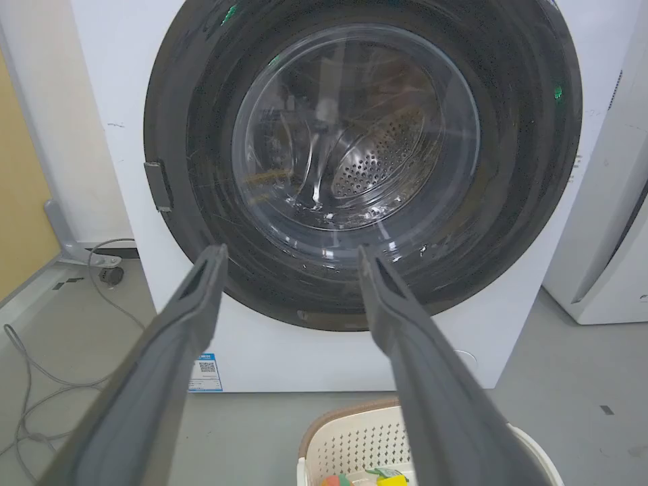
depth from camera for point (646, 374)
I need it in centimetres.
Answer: 71.1 centimetres
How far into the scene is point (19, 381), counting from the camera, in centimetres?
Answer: 66.3 centimetres
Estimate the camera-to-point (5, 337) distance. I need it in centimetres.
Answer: 77.1 centimetres
